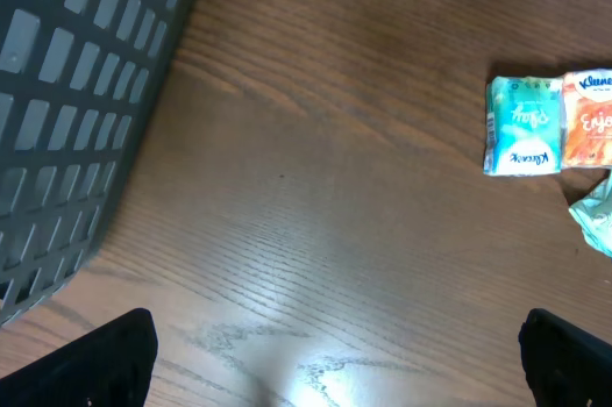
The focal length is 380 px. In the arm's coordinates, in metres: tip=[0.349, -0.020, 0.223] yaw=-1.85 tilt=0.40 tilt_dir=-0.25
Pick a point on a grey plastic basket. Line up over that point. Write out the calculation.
Grey plastic basket: at (66, 50)
Where the gripper would land: (336, 221)
Offset right in the picture ≈ -0.133 m
Offset up in the picture ≈ 0.100 m
Picture right, in the arm's axes = (cos(yaw), sin(yaw)) = (cos(-1.85), sin(-1.85)) = (-0.276, -0.961)
Picture up, in the arm's axes = (-sin(yaw), cos(yaw)) = (0.961, -0.276)
Move = offset right * picture right + offset up * picture up = -0.133 * (-0.276, -0.961) + 0.100 * (0.961, -0.276) = (0.133, 0.100) m
Target = tip + move = (0.349, -0.020) + (0.133, 0.100) = (0.482, 0.080) m
Length of the move = sqrt(0.133^2 + 0.100^2) = 0.166 m
Lined up before the move (within 0.02 m)? 0.166 >= 0.02, so no
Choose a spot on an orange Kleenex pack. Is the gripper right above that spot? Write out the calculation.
Orange Kleenex pack: at (596, 88)
Where the gripper would land: (336, 221)
Offset right in the picture ≈ 0.194 m
Offset up in the picture ≈ 0.108 m
Picture right, in the arm's axes = (cos(yaw), sin(yaw)) = (cos(-1.85), sin(-1.85)) = (-0.276, -0.961)
Picture up, in the arm's axes = (-sin(yaw), cos(yaw)) = (0.961, -0.276)
Move = offset right * picture right + offset up * picture up = 0.194 * (-0.276, -0.961) + 0.108 * (0.961, -0.276) = (0.050, -0.216) m
Target = tip + move = (0.349, -0.020) + (0.050, -0.216) = (0.399, -0.236) m
Length of the move = sqrt(0.050^2 + (-0.216)^2) = 0.222 m
Lined up (within 0.02 m)? 0.222 >= 0.02, so no
